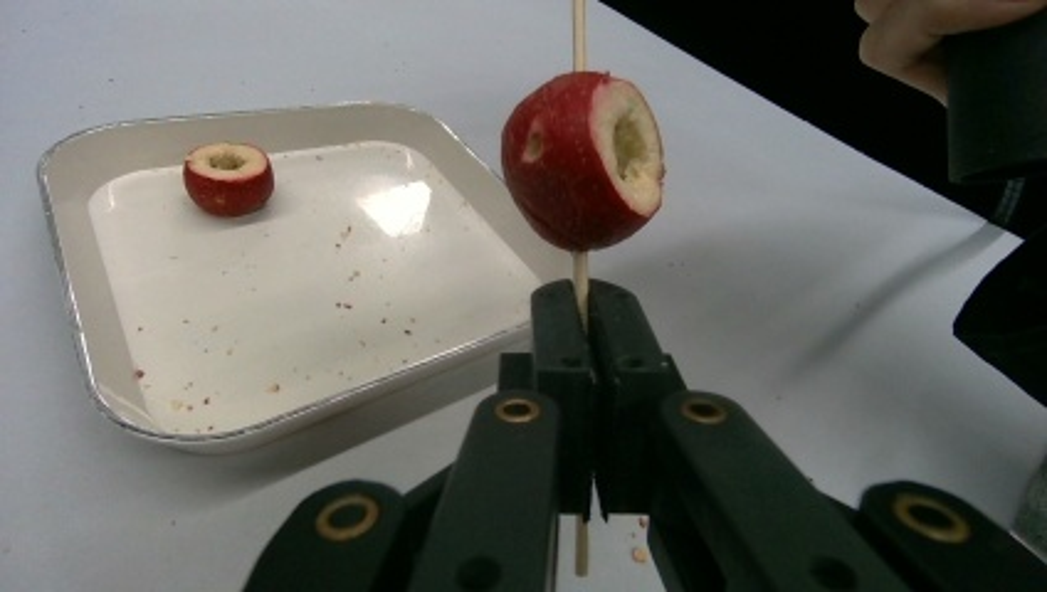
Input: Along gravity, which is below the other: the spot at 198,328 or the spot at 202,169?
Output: the spot at 198,328
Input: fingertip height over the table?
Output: roughly 6.1 centimetres
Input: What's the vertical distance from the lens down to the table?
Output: roughly 14.1 centimetres
